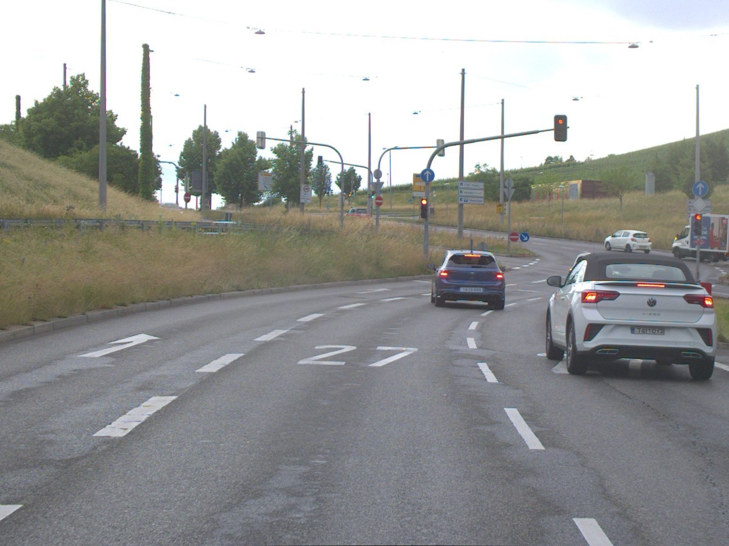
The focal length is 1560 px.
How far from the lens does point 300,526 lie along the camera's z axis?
8.58m

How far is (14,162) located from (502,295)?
4317cm

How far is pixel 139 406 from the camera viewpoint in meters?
14.2

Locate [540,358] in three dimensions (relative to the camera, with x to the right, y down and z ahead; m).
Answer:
(2.57, 1.24, 22.80)

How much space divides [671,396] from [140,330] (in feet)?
36.5

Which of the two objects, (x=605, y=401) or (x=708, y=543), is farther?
(x=605, y=401)

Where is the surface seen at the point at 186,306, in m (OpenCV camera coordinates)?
(-3.83, 0.71, 33.62)

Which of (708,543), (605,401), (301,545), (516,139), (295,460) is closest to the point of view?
(301,545)

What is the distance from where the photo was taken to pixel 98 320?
26639 mm

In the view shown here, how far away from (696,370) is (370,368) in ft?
13.1

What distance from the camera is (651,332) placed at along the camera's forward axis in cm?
1823

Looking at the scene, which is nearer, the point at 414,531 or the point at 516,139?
the point at 414,531

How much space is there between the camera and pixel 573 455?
11718 millimetres

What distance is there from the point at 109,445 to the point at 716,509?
457 centimetres

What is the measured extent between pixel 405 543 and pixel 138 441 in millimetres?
4239

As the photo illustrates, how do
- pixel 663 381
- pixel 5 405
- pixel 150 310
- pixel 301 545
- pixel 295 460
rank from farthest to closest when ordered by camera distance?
pixel 150 310
pixel 663 381
pixel 5 405
pixel 295 460
pixel 301 545

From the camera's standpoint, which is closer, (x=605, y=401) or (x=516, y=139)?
(x=605, y=401)

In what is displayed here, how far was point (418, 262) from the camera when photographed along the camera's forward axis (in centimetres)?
6110

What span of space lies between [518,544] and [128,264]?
2384 cm

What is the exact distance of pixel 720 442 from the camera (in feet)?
42.6

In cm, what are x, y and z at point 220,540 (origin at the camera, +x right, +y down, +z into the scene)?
(-75, 138, 811)

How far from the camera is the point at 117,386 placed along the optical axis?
16297mm

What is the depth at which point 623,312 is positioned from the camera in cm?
1830
